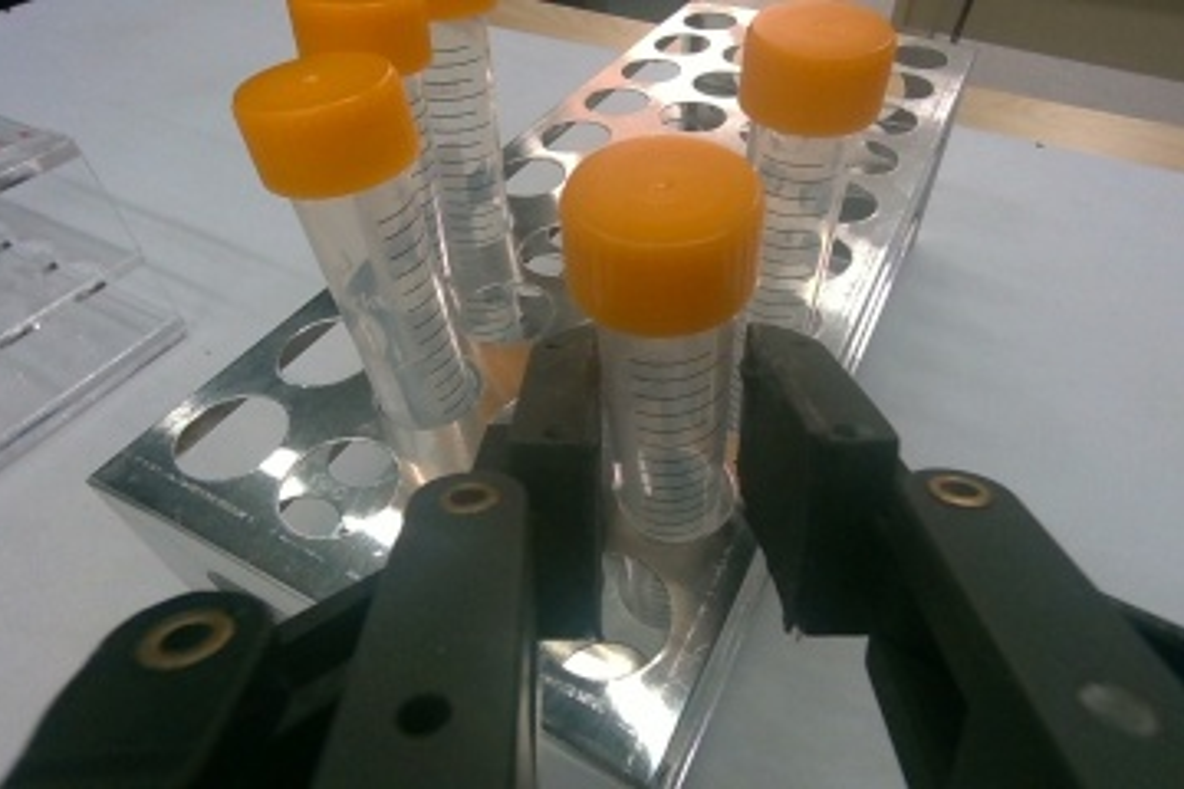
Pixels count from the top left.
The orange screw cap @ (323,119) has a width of 2.0 centimetres.
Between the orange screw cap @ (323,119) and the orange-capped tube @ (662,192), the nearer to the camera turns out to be the orange-capped tube.
